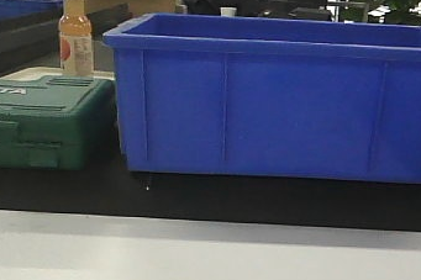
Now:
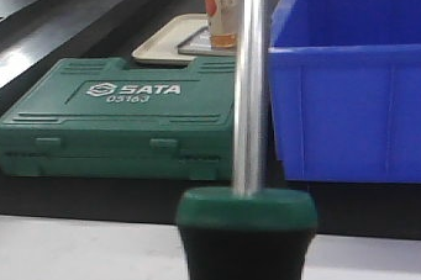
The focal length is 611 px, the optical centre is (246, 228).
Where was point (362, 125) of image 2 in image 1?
[201, 115]
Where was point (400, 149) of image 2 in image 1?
[235, 141]
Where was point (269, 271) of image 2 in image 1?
moved
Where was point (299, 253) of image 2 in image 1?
moved
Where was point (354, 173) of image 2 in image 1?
[194, 164]
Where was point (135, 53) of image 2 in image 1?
out of view
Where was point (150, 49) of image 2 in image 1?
out of view
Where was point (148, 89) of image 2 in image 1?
out of view
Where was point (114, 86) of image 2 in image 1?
out of view
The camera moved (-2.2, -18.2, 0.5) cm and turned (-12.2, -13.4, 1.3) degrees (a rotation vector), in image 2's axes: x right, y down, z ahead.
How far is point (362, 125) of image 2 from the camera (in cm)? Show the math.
In image 1: (201, 115)
Lens distortion: small
Without the rotation = (201, 115) rotated by (12.2, 13.4, -1.3) degrees = (343, -30)
Disparity in y = -30 - 125 = -155 px
Pixels from centre = -30 - 228 = -258 px
Depth = (focal length * move down - pixels from centre * move ahead) / disparity = (611 * (-18.2) - (-258) * 0.5) / (-155) = (-11120.2 - (-129)) / (-155) = -10991.2 / (-155) = 70.9 cm
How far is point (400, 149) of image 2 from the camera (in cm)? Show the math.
In image 1: (235, 141)
Lens distortion: small
Without the rotation = (235, 141) rotated by (12.2, 13.4, -1.3) degrees = (380, -4)
Disparity in y = -4 - 149 = -153 px
Pixels from centre = -4 - 228 = -232 px
Depth = (focal length * move down - pixels from centre * move ahead) / disparity = (611 * (-18.2) - (-232) * 0.5) / (-153) = (-11120.2 - (-116)) / (-153) = -11004.2 / (-153) = 71.9 cm
